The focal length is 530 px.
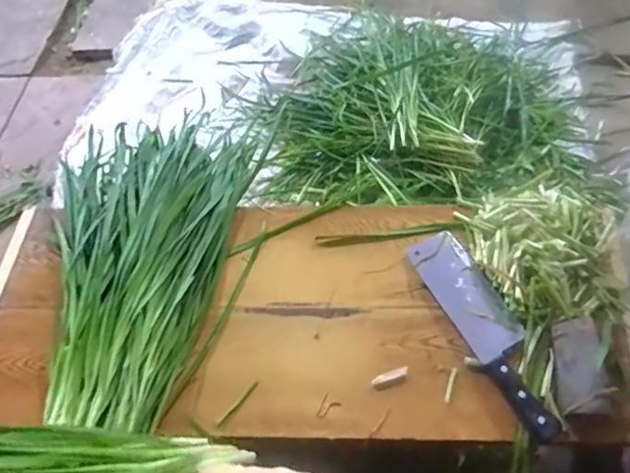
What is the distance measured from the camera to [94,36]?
4.880ft

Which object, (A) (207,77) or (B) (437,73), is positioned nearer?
(B) (437,73)

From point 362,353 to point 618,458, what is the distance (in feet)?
1.401

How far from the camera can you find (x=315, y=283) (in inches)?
27.44

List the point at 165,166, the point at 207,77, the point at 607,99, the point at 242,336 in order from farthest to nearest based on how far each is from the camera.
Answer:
1. the point at 207,77
2. the point at 607,99
3. the point at 165,166
4. the point at 242,336

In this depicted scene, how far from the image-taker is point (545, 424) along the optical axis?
54.8 centimetres

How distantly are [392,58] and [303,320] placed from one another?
2.300ft

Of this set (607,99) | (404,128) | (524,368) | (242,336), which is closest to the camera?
(524,368)

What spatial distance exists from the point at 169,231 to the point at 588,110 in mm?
924

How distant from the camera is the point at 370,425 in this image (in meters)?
0.603

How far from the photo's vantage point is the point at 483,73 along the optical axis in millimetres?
1110

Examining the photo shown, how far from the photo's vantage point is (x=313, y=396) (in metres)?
0.629

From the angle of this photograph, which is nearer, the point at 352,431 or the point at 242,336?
the point at 352,431

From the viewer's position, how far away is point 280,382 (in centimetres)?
64.3

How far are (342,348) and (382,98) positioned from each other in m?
0.603

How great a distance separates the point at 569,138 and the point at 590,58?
0.941 feet

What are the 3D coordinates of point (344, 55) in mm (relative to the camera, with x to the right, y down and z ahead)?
(74, -432, 1247)

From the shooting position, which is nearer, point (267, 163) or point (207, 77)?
point (267, 163)

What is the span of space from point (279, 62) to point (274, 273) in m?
0.724

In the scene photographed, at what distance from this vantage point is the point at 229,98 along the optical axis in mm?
1250

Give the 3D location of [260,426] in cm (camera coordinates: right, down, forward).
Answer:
(-5.9, 21.6, 62.3)

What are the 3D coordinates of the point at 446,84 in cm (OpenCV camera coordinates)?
(27.4, -31.8, 106.5)

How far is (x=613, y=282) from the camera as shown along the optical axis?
623 mm
